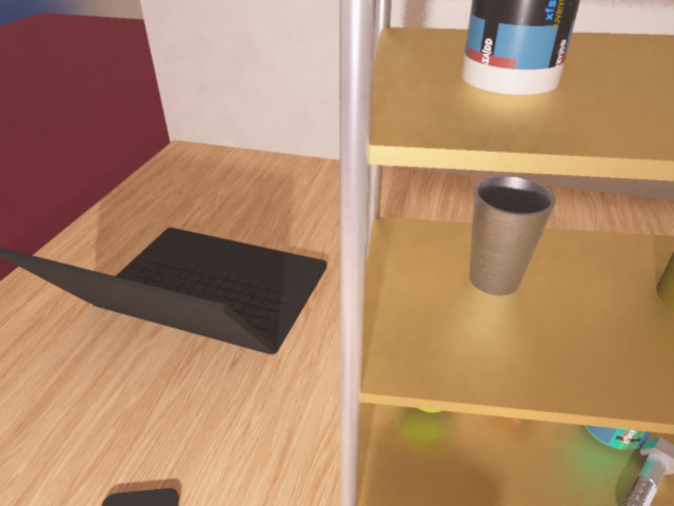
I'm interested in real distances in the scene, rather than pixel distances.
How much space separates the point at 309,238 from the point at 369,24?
68.8cm

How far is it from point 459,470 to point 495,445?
0.05 meters

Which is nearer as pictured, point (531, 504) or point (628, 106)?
point (628, 106)

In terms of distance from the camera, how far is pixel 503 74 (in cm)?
31.5

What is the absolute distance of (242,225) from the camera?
3.080ft

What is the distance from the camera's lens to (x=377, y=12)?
0.44 metres

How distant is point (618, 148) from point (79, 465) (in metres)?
0.60

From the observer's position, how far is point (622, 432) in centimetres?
54.3

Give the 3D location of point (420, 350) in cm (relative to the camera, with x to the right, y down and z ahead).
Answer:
(6.8, 7.9, 41.6)

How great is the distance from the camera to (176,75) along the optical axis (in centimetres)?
112.9

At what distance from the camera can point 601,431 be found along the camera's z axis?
55.9 centimetres

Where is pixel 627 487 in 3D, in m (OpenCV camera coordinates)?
(0.300, 0.242, 0.530)

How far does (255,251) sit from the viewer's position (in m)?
0.85

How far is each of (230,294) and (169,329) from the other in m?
0.10

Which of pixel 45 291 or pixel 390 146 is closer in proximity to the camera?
pixel 390 146

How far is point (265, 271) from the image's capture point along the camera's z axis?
31.99 inches

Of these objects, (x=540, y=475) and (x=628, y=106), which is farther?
(x=540, y=475)
